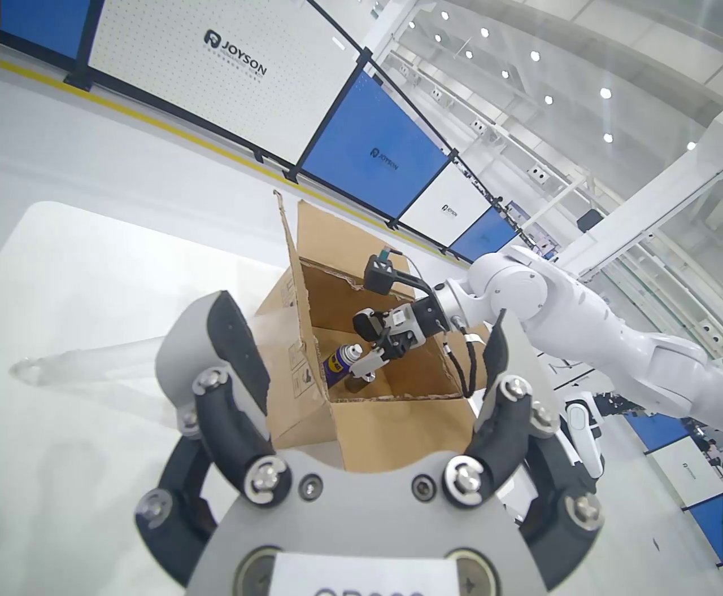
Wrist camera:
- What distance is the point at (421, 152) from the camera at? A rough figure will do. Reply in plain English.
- 2.8 metres from the camera.
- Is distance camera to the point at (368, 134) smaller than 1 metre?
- No
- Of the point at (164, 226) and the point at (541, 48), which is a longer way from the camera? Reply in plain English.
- The point at (541, 48) is more distant.
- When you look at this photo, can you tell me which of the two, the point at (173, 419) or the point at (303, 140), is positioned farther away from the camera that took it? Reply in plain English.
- I'd go with the point at (303, 140).
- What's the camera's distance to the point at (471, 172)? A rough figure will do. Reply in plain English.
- Around 3.2 metres.
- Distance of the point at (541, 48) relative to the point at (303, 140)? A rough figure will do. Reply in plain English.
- approx 5.1 metres
